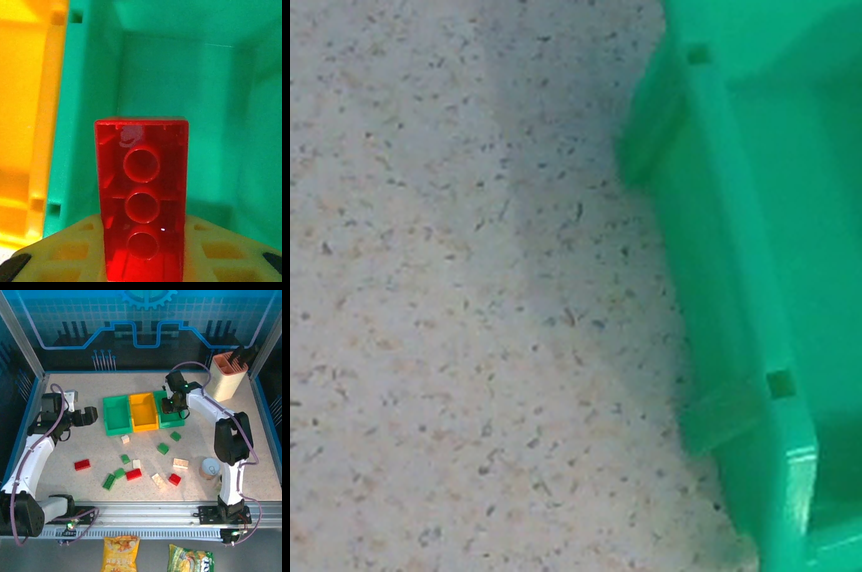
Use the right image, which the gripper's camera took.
1. Tell me how far into the scene the point at (510, 89) sits, measured from the camera. No need to be exact. Reply in plain English.
Maybe 13 inches.
2. Where along the depth axis is the point at (392, 346), counting from the camera? No need to be exact. Reply in plain English.
Depth: 12 inches.
3. is the point at (850, 376) further away than 8.3 inches from cam
Return a boolean.
True
